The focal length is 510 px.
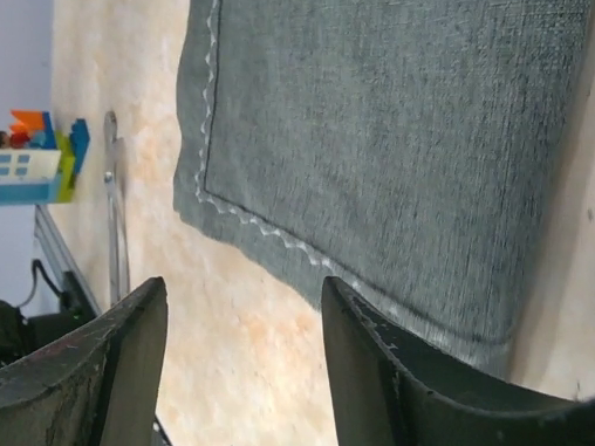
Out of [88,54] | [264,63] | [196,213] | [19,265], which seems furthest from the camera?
[19,265]

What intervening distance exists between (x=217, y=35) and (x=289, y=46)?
0.248 feet

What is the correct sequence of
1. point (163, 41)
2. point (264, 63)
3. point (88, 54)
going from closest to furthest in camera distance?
point (264, 63) < point (163, 41) < point (88, 54)

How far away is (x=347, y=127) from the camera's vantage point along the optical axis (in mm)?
233

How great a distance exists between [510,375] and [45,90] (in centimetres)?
75.1

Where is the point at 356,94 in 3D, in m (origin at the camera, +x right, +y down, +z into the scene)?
(0.026, -0.057, 0.226)

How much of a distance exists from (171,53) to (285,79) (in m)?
0.148

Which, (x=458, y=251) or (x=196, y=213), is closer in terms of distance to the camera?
(x=458, y=251)

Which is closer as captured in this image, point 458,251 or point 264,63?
point 458,251

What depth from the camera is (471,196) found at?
0.607 ft

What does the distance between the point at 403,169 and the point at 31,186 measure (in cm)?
50.9

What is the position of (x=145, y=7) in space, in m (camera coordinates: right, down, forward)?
(-0.124, -0.175, 0.400)

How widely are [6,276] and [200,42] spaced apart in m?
0.689

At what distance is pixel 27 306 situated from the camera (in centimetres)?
82.4

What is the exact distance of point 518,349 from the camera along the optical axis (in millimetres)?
177

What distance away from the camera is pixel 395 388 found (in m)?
0.078

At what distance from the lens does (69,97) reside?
60.8 centimetres

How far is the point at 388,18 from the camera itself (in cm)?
20.9

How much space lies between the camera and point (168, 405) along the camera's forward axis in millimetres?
429

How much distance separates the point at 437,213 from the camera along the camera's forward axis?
0.647 feet

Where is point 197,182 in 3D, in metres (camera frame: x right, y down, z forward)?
(-0.069, -0.028, 0.344)

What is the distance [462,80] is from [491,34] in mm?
17

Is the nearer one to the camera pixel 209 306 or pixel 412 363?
pixel 412 363
